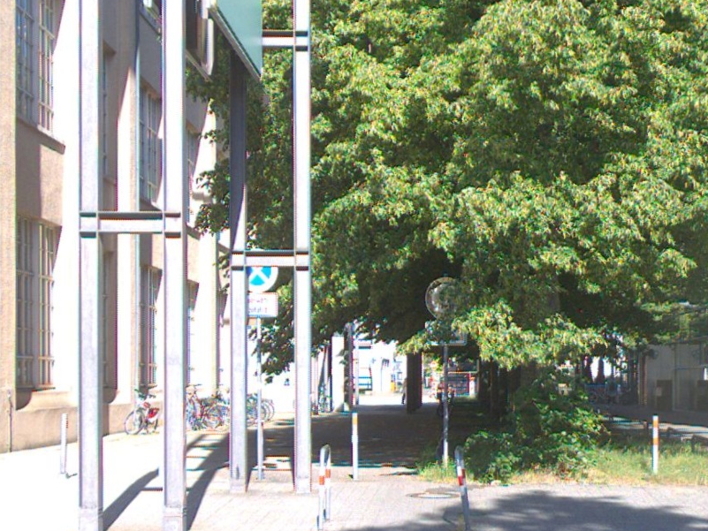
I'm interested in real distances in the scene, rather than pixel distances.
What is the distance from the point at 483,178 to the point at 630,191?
1954 mm

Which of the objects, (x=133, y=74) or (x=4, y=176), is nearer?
(x=4, y=176)

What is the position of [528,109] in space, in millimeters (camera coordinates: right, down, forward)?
(2288, -1946, 18761)

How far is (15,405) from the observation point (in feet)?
93.5

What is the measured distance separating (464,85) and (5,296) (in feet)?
41.9

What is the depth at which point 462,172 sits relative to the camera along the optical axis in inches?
755

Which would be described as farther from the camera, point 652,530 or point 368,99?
point 368,99

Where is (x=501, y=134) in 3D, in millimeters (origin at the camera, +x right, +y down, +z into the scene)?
(1898, -1612, 18406)

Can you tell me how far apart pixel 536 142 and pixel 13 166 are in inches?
543

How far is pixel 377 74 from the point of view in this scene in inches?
754

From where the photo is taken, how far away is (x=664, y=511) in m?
16.9

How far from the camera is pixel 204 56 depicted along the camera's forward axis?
18.6 meters

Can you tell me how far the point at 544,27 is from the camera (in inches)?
643

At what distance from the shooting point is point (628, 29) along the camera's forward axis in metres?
16.8

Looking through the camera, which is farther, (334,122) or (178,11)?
(334,122)

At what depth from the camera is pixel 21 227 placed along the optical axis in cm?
3135

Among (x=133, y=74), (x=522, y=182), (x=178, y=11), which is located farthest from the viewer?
(x=133, y=74)

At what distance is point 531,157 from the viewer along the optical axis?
58.4 ft

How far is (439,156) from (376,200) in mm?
2583

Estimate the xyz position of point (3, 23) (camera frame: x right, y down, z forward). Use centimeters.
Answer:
(-658, -436, 2849)

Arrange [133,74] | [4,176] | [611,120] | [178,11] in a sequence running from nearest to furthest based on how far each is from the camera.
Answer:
[178,11] → [611,120] → [4,176] → [133,74]

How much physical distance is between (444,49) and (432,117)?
89 centimetres

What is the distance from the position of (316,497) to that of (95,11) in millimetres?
6480
